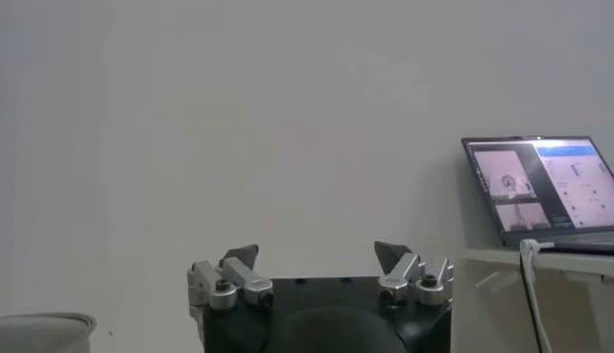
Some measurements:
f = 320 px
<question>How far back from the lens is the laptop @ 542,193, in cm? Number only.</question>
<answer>68.7</answer>
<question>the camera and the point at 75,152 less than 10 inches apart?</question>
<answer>no</answer>
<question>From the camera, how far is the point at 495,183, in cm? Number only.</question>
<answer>67.4</answer>
